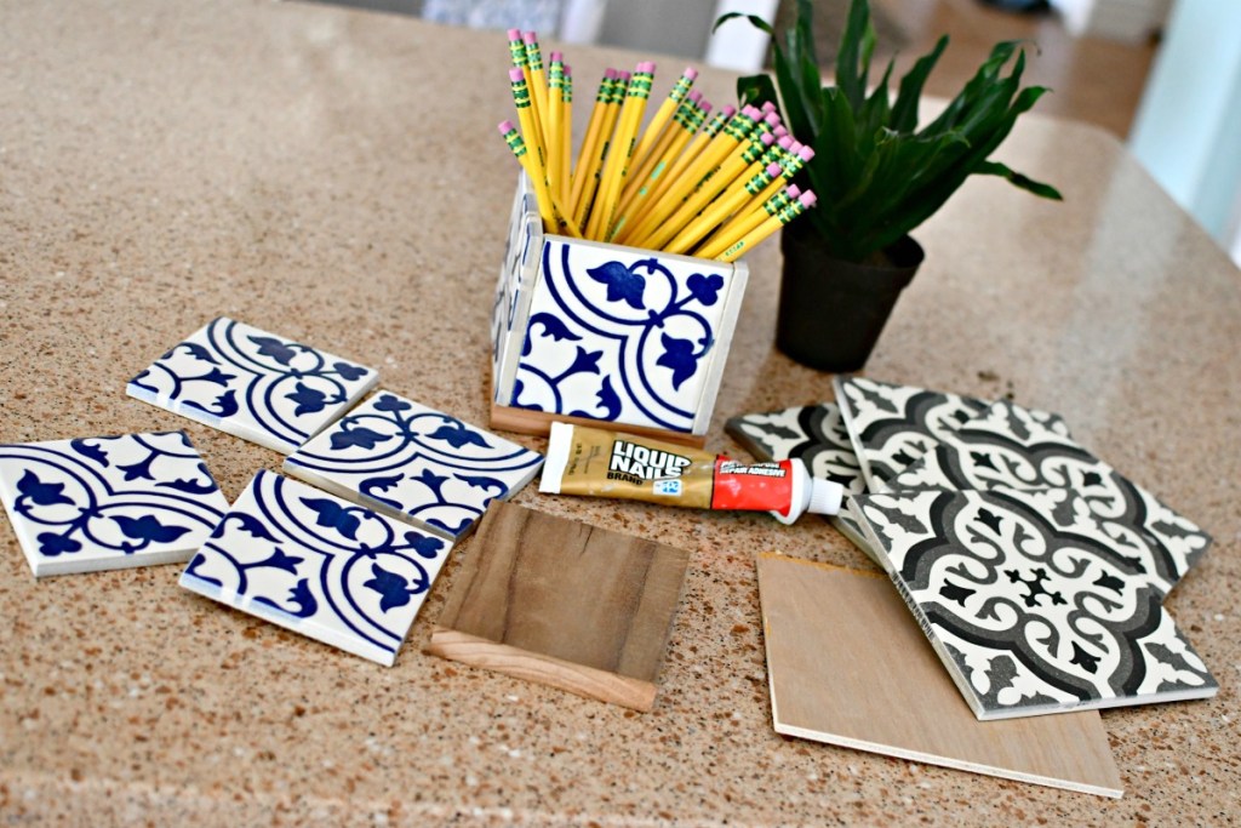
> Depth estimate for the yellow pencil seen at [621, 150], please. [cm] No need to be exact. Just the number.
86
> does the tube of adhesive exceed 40cm in distance from the camera
Return a boolean.
True
> Is the black plastic pot nearer to the point the photo was taken from than the plywood square seen at [899, 686]? Return a boolean.
False
> Estimate the distance that separates the yellow pencil seen at [621, 150] and the plywood square seen at [899, 686]. [cm] No need to be exact. Just the number.
28
> Tell me the distance from the viewpoint to the stack of tiles seen at [1004, 546]. [cm] No need to be exact. Just the number.
84
> What depth would a depth sensor at the camera report for the tile pencil holder, in cm? No need to be exact. Just the number.
86
> From the camera's point of view, which is nearer: the spot at pixel [800, 581] or the spot at pixel [1144, 422]?
spot at pixel [800, 581]
